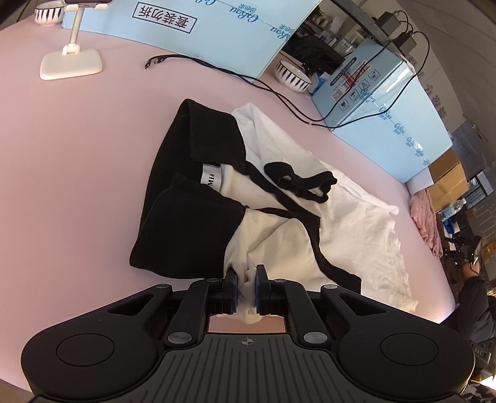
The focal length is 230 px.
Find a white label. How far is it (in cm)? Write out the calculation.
Pixel: (211, 177)
Endpoints: (201, 176), (221, 179)
Span in pixels = √((221 − 201)² + (179 − 176)²) = 20 px
Real span ≈ 1.9 cm
Distance from the camera = focal length × real span / span in pixels = 230 × 1.9 / 20 = 21.9 cm
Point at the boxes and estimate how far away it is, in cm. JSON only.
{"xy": [347, 85], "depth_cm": 49.4}
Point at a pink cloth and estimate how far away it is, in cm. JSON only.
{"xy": [426, 217], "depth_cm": 63.5}
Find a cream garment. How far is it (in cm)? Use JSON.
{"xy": [279, 244], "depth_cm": 19.2}
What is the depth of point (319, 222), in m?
0.279
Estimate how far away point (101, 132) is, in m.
0.193
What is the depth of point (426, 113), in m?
0.459
